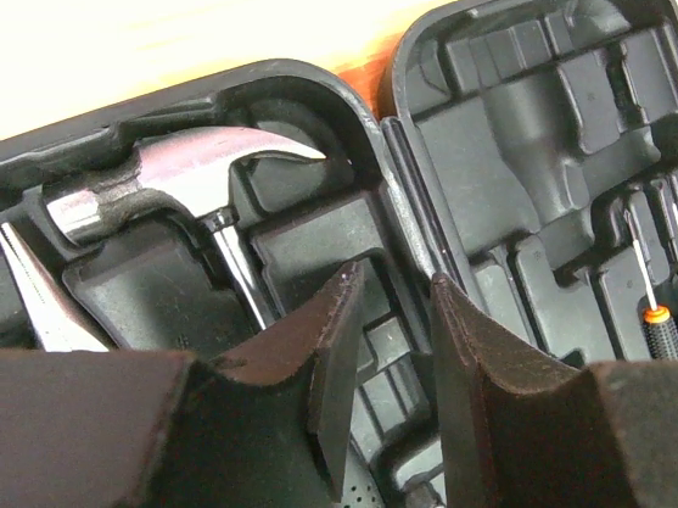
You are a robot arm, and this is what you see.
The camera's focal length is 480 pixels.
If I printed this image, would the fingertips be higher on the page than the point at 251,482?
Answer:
Yes.
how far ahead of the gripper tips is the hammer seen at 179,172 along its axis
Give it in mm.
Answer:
Estimated 13 mm.
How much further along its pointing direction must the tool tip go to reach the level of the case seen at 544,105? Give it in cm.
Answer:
8.1 cm or so.
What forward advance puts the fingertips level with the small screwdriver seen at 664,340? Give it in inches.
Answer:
I'd say 0.6 in.
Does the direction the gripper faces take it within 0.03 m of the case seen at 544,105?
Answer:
no
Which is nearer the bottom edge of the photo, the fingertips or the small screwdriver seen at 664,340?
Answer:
The small screwdriver seen at 664,340 is nearer the bottom of the photo than the fingertips.
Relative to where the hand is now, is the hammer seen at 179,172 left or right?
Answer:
Left, no doubt.
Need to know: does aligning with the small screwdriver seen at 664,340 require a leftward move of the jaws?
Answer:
no
